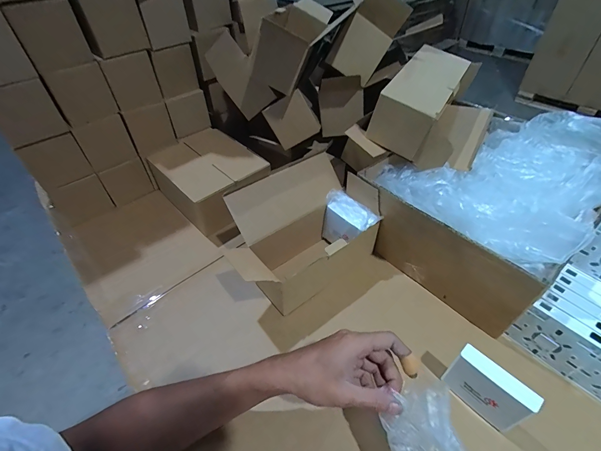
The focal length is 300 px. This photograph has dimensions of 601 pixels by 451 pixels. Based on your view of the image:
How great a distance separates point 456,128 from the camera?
0.564m

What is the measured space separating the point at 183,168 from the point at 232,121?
0.303m

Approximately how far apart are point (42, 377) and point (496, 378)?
151.7 centimetres

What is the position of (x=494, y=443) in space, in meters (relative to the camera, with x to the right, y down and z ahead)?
(0.249, 0.279, 0.387)

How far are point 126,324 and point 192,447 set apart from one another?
8.93 inches

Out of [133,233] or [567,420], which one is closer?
[567,420]

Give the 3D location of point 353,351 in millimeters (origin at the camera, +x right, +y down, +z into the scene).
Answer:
(56, 134, 320)

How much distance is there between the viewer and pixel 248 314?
1.655 feet

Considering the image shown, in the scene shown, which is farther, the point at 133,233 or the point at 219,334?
the point at 133,233

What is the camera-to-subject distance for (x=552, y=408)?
1.334 ft

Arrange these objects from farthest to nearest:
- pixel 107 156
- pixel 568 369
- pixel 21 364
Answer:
1. pixel 21 364
2. pixel 107 156
3. pixel 568 369

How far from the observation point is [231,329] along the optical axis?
490 millimetres

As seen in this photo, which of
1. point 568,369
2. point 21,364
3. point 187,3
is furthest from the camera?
point 21,364

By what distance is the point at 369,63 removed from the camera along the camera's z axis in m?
0.564

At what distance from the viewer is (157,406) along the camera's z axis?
1.099ft

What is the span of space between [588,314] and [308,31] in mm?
747

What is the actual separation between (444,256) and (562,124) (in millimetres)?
273

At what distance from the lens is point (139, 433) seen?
322 millimetres

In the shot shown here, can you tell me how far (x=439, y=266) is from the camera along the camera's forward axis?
0.489 m

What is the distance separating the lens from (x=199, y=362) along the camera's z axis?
45.1 centimetres

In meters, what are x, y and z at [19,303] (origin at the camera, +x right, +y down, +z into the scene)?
(-1.208, 0.334, 1.299)

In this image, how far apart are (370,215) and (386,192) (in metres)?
0.050

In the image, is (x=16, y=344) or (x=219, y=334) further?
(x=16, y=344)
